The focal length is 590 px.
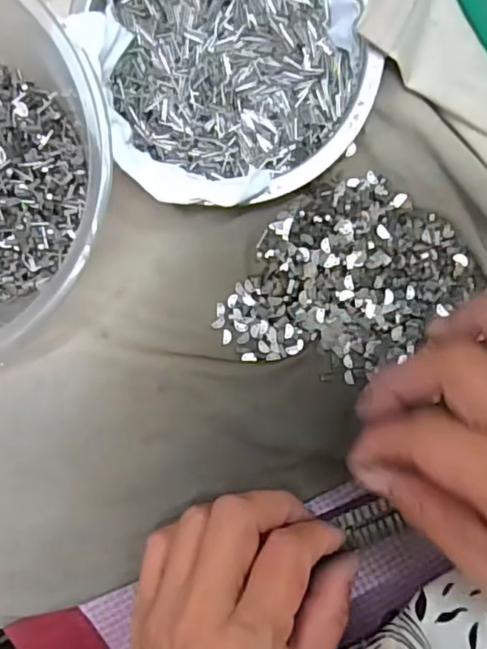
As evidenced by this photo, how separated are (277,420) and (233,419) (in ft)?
0.07

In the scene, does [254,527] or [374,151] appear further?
[374,151]

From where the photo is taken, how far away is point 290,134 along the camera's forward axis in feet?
0.81

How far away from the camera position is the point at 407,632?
0.735ft

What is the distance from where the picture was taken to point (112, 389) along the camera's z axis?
10.15 inches

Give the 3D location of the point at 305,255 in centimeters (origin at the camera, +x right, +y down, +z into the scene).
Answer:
(2.6, -3.0, 25.2)

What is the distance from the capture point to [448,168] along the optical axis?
248 mm

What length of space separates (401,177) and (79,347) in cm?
15.8

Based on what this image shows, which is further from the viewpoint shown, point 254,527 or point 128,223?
point 128,223

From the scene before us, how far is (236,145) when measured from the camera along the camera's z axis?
0.805 ft

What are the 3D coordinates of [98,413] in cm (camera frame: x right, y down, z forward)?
(-6.4, 3.9, 25.8)

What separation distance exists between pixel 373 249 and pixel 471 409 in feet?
0.28

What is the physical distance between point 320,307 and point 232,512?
3.70 inches

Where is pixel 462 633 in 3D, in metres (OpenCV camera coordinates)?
(0.090, 0.127, 0.243)

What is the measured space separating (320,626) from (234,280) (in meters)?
0.14

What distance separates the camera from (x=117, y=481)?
0.859ft

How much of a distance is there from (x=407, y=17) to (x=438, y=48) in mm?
19

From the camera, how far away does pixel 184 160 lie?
0.810 ft

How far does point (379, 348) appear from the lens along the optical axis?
0.26m

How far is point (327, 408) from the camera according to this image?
0.873 feet
